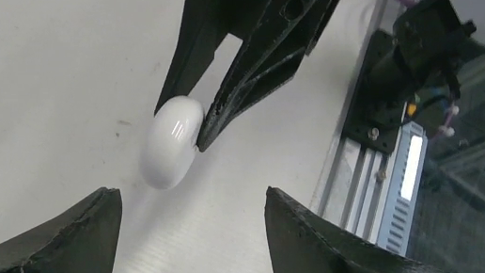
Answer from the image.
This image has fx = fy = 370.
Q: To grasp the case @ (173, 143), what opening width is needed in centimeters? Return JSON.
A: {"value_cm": 3}
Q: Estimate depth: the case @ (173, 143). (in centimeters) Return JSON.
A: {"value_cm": 17}
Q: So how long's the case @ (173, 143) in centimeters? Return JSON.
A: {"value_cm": 5}
